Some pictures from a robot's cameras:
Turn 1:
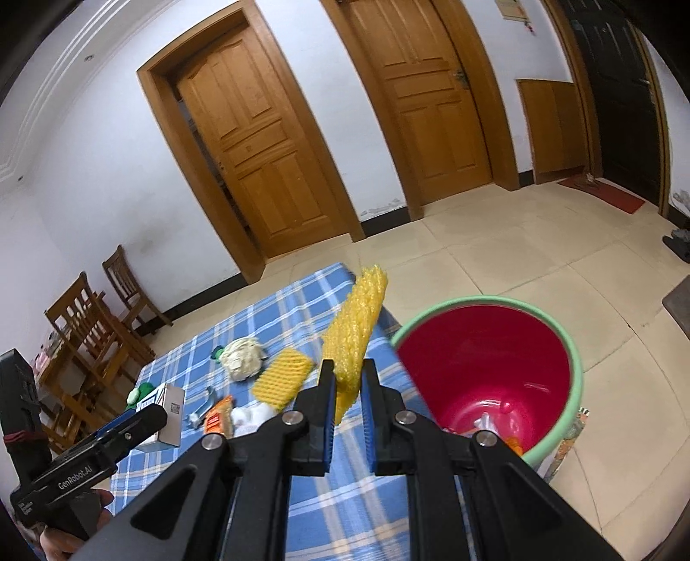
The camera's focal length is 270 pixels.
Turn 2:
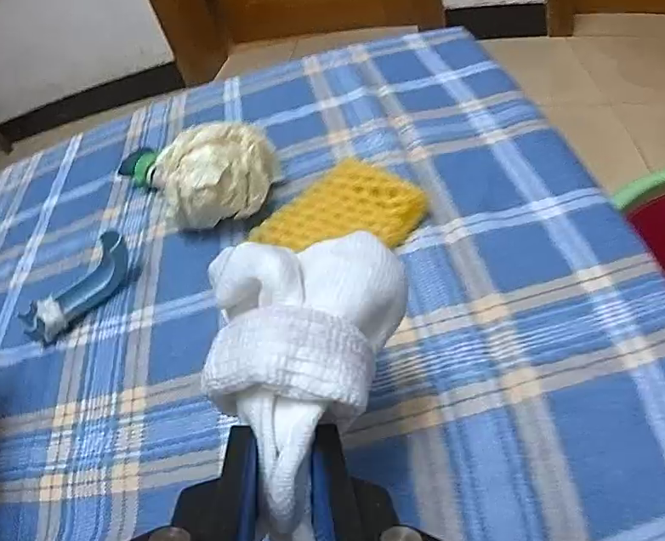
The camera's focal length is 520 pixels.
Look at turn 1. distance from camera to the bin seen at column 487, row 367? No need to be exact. 15 in
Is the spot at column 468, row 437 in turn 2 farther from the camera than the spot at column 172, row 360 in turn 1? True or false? false
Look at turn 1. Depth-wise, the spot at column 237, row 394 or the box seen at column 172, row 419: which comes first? the box seen at column 172, row 419
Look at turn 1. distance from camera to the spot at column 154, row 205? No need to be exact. 60 in
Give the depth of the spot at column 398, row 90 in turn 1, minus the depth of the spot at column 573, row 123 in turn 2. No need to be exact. 8 in
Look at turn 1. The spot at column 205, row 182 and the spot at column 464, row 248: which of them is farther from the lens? the spot at column 205, row 182
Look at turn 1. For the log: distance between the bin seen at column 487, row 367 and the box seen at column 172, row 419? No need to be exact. 17 in
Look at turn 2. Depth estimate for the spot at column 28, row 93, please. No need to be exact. 74 in
